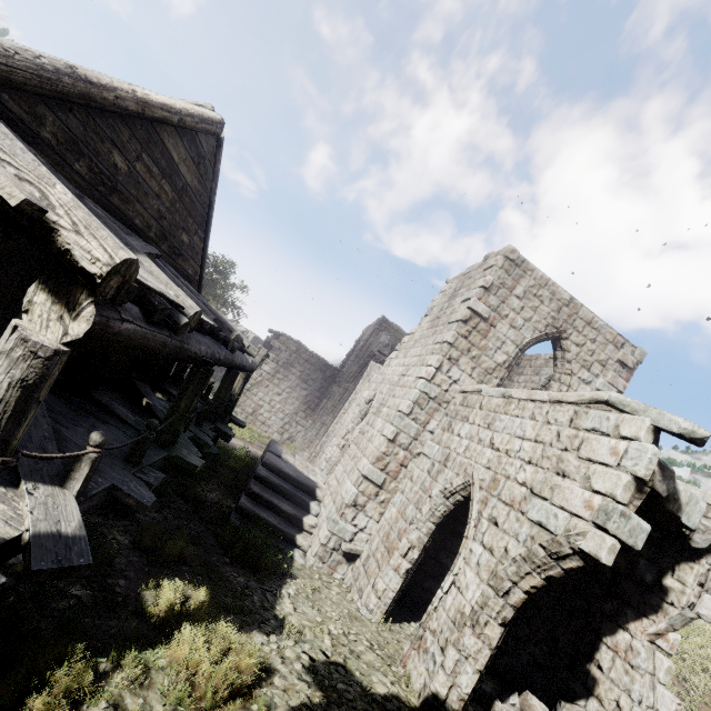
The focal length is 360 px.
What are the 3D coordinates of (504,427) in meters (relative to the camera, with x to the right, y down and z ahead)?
(3.21, 1.54, 7.64)

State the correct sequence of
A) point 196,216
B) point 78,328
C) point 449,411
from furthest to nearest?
point 449,411
point 196,216
point 78,328

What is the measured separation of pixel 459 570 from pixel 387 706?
2.21m

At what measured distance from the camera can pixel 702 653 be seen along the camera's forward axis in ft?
34.4

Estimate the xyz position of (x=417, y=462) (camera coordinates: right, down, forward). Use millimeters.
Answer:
(1761, 3063, 10156)

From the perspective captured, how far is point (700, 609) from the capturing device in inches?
236

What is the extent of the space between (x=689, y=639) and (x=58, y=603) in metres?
16.7

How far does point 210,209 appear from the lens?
29.0ft

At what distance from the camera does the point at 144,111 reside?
5426mm

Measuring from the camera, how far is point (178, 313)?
190 inches

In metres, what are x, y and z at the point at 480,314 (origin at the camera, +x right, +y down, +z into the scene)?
(3.77, -1.22, 10.73)

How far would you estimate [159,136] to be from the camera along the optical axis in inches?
241

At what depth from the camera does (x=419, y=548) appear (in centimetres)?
800

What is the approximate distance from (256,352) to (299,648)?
9.93 m

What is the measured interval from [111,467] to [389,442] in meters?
6.72

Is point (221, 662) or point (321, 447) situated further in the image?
point (321, 447)

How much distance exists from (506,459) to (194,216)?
879cm

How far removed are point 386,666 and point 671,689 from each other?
405 inches

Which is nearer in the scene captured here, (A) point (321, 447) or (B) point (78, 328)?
(B) point (78, 328)

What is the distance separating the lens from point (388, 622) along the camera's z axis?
7.68m

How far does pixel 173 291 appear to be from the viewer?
5109 millimetres

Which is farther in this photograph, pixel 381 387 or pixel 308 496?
pixel 381 387

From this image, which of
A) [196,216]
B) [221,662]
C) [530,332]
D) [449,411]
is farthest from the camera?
[530,332]
